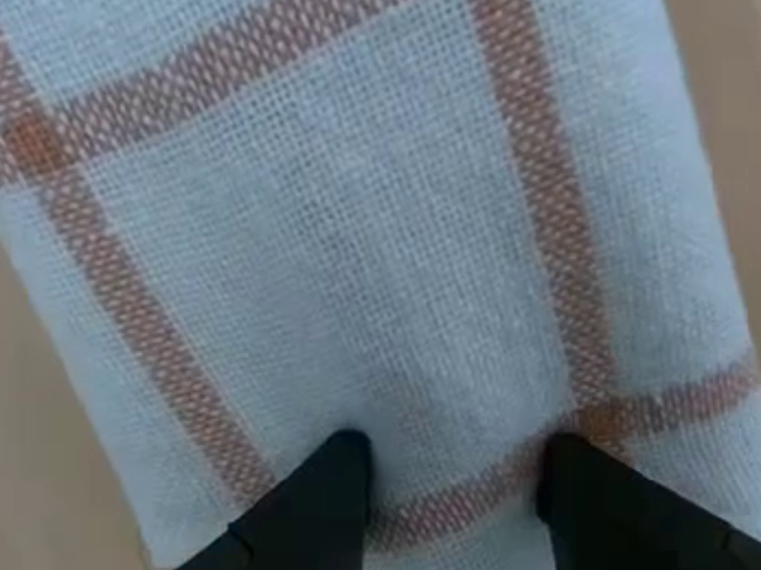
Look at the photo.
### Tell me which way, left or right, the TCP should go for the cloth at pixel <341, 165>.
left

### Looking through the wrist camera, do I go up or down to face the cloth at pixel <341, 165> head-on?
up

